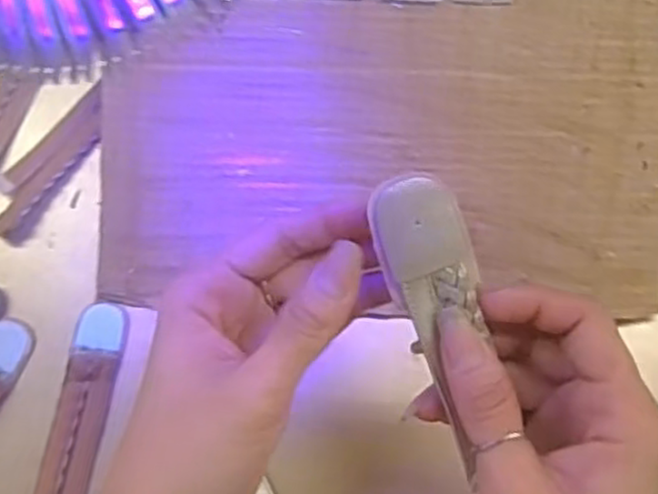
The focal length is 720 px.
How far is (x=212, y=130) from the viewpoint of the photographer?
1.255 feet

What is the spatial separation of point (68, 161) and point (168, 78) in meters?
0.08

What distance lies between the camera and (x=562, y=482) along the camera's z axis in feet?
0.83

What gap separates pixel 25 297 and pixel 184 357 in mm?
188

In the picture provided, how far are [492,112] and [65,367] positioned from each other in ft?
0.86

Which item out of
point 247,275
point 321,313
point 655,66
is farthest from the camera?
point 655,66

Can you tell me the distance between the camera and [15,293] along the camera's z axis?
1.330 ft

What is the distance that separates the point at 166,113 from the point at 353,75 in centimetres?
10.2

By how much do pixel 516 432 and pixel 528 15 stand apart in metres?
0.22

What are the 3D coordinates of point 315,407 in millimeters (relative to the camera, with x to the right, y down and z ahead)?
(-6, 77, 383)

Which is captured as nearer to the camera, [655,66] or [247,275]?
[247,275]

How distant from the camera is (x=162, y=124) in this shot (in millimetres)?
382

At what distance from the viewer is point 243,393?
237 millimetres

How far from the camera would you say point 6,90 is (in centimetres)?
41.6

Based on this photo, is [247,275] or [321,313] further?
[247,275]

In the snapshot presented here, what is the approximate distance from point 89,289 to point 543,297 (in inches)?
9.76

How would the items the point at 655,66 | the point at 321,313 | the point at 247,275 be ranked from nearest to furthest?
the point at 321,313, the point at 247,275, the point at 655,66

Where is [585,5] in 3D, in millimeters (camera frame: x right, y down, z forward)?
(138, -129, 363)

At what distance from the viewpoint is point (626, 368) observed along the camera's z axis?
10.00 inches

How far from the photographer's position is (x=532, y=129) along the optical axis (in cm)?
37.7

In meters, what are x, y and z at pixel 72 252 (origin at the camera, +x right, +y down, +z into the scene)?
(-0.141, 0.000, 0.406)

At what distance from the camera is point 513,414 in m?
0.26
